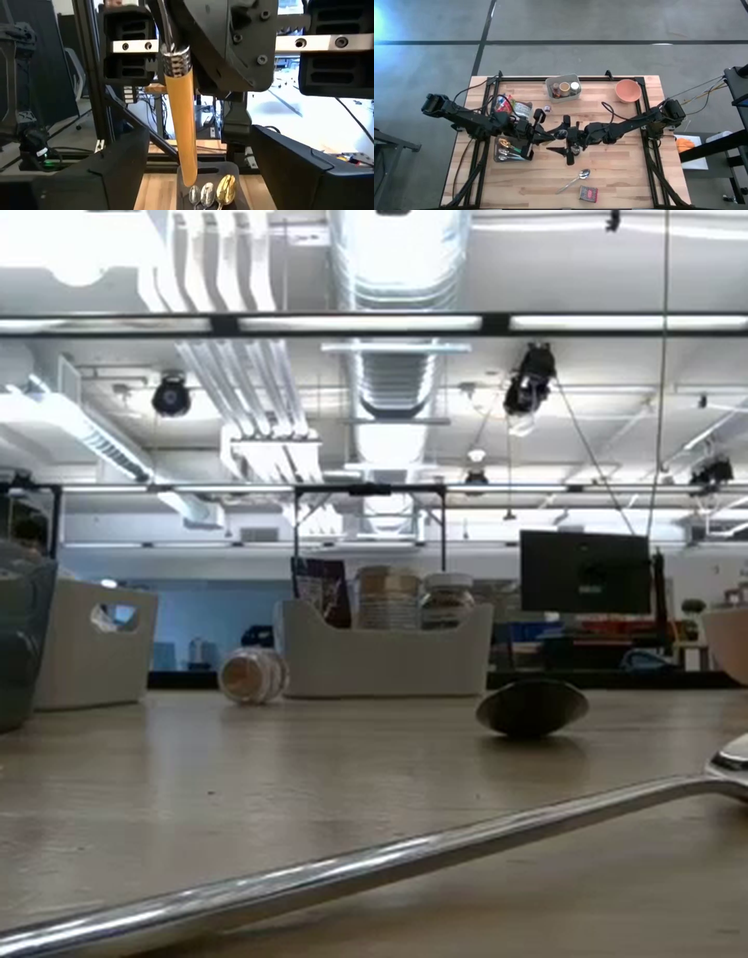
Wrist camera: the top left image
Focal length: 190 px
> The distance from the gripper fingertips to the cutlery tray at x=230, y=169 is what?
384 millimeters.
> The distance from the gripper fingertips to the utensil at x=182, y=116 is what?
34 millimeters.
